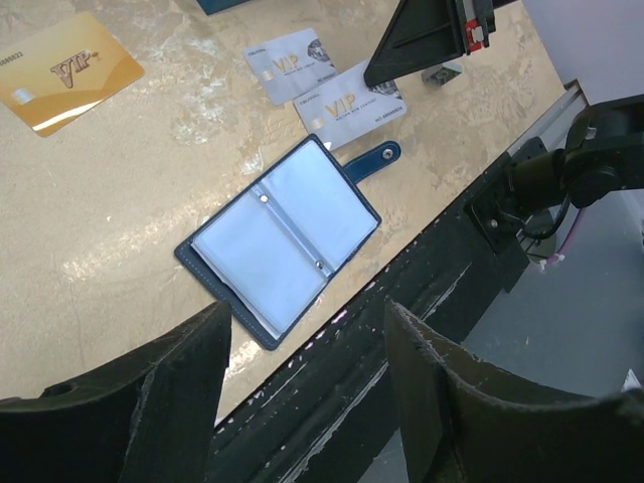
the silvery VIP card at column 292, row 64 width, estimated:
5 centimeters.
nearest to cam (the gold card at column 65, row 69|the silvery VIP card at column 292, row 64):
The gold card.
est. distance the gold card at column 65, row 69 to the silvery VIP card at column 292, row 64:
18 centimeters.
